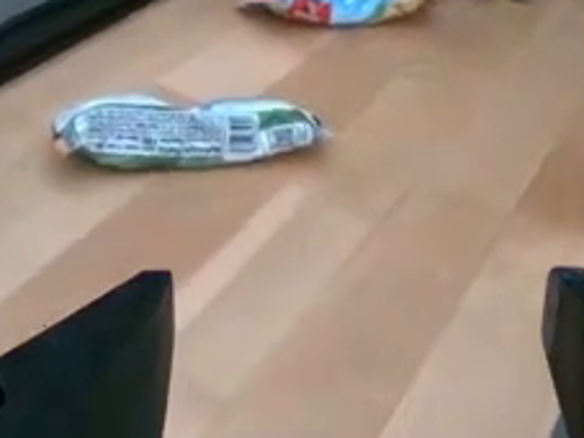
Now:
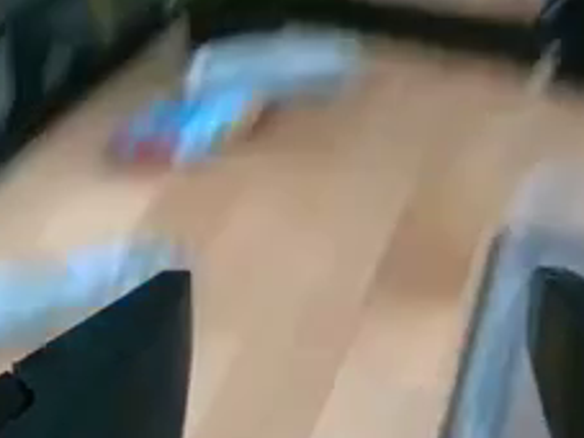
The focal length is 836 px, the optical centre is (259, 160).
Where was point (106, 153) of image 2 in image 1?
[254, 12]
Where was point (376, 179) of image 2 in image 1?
[536, 96]
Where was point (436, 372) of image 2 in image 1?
hidden
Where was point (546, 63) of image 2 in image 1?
out of view
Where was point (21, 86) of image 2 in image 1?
out of view
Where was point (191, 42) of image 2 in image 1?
out of view
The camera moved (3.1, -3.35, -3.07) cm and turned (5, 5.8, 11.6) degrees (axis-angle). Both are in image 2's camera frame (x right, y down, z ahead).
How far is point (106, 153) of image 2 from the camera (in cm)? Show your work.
In image 1: (254, 12)
Lens distortion: small
Without the rotation = (254, 12) rotated by (-5, -5.8, -11.6) degrees = (148, 98)
Parallax in y = 98 - 153 = -55 px
Pixels from centre = 98 - 160 = -62 px
Depth = (focal length · move down - pixels from centre · move ahead) / parallax = (836 · (-3.35) - (-62) · (-3.07)) / (-55) = (-2800.6 - 190.34) / (-55) = -2990.94 / (-55) = 54.4 cm
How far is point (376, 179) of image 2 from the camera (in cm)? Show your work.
In image 1: (536, 96)
Lens distortion: small
Without the rotation = (536, 96) rotated by (-5, -5.8, -11.6) degrees = (434, 125)
Parallax in x = 434 - 376 = 58 px
Pixels from centre = 434 - 259 = 175 px
Depth = (focal length · move right - pixels from centre · move ahead) / parallax = (836 · 3.1 - 175 · (-3.07)) / 58 = (2591.6 - (-537.25)) / 58 = 3128.85 / 58 = 53.9 cm
